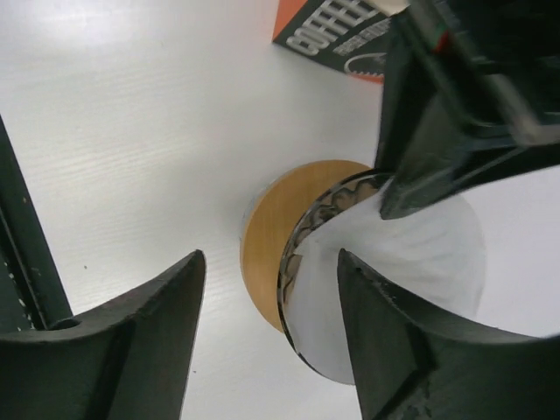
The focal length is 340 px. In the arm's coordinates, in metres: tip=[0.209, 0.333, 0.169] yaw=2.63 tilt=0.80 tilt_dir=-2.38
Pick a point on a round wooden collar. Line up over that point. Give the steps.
Round wooden collar: at (278, 209)
Going straight down, the gripper lands at: (241, 234)
Gap right in the picture ~ 0.023 m
Gap up in the picture ~ 0.015 m
Picture right, in the arm's axes = (cos(yaw), sin(yaw)) = (cos(2.63), sin(2.63)) = (-0.872, 0.490)
Picture up, in the arm's axes = (-sin(yaw), cos(yaw)) = (-0.490, -0.872)
Move = gap right * picture right + gap up * picture up = 0.023 * (-0.872, 0.490) + 0.015 * (-0.490, -0.872) = (-0.027, -0.002) m
Target = tip + move = (0.209, 0.333) + (-0.027, -0.002) = (0.182, 0.331) m
Length of the move = sqrt((-0.027)**2 + (-0.002)**2) = 0.027 m
Lined up before moving (within 0.02 m)? 0.027 >= 0.02, so no
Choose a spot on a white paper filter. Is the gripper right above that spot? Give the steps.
White paper filter: at (429, 251)
Going straight down, the gripper lands at: (241, 234)
Gap right in the picture ~ 0.079 m
Gap up in the picture ~ 0.000 m
Picture right, in the arm's axes = (cos(yaw), sin(yaw)) = (cos(2.63), sin(2.63)) = (-0.872, 0.490)
Picture up, in the arm's axes = (-sin(yaw), cos(yaw)) = (-0.490, -0.872)
Move = gap right * picture right + gap up * picture up = 0.079 * (-0.872, 0.490) + 0.000 * (-0.490, -0.872) = (-0.069, 0.039) m
Target = tip + move = (0.209, 0.333) + (-0.069, 0.039) = (0.140, 0.372) m
Length of the move = sqrt((-0.069)**2 + 0.039**2) = 0.079 m
Lined up (within 0.02 m)? 0.079 >= 0.02, so no
